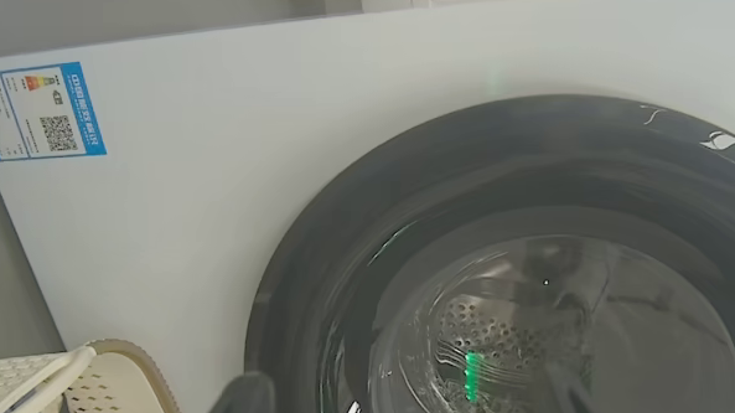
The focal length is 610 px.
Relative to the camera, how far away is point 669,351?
0.465m

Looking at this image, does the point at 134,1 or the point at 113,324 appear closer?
the point at 113,324

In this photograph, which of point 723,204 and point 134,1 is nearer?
point 723,204

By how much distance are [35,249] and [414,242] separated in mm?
336

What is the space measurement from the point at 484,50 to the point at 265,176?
18.2cm

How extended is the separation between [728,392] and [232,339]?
415 mm

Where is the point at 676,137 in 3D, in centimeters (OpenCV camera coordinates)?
(19.1, -4.3, 37.5)

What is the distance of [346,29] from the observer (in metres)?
0.429

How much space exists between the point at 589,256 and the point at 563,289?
41mm

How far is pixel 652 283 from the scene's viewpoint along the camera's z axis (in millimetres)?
449

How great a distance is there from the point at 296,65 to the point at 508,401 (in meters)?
0.341

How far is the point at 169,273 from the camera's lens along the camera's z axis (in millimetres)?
522

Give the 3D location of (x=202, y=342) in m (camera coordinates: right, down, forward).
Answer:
(-0.144, 0.121, 0.537)

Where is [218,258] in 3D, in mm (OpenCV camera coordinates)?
(-119, 44, 507)

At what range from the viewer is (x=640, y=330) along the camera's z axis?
0.472 meters

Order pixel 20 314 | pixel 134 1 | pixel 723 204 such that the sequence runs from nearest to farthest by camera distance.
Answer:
pixel 723 204, pixel 20 314, pixel 134 1

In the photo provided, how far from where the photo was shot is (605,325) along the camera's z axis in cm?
48.5

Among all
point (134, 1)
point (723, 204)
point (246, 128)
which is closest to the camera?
point (723, 204)

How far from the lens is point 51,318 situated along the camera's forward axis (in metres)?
0.597

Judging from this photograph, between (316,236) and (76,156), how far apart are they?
21.0 centimetres

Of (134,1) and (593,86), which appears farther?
(134,1)

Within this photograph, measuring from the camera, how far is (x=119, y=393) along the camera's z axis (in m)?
0.525

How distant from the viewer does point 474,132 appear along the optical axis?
0.400 m
